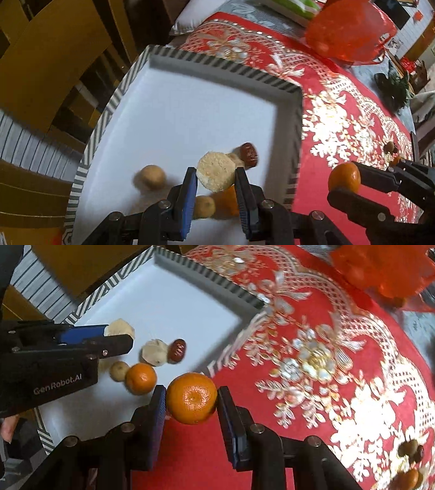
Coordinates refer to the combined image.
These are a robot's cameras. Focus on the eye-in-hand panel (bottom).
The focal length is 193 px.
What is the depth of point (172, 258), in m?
0.29
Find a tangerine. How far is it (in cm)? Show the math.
Pixel: (140, 378)
Opposite edges: (133, 365), (147, 393)
Apparent size = √((147 - 133)² + (393 - 365)²) = 31 px
True size ≈ 3.4 cm
Distance = focal length × true size / apparent size = 193 × 3.4 / 31 = 21.2 cm
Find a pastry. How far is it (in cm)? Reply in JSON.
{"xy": [122, 327], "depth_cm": 18.9}
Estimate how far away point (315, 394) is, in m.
0.17
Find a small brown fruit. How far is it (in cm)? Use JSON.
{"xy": [118, 371], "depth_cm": 21.8}
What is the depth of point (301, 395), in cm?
17.8
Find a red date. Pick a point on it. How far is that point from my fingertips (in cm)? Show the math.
Where the fingertips would meet: pixel (190, 393), depth ≈ 12.9 cm
Red date: pixel (177, 349), depth ≈ 22.1 cm
Forward = object depth - fingertip depth = 22.1 - 12.9 = 9.2 cm
Right of the fingertips ≈ -1.5 cm
Down from the fingertips ≈ -2.7 cm
Straight-line distance = √(forward² + right² + down²) = √(9.2² + (-1.5)² + (-2.7)²) = 9.7 cm
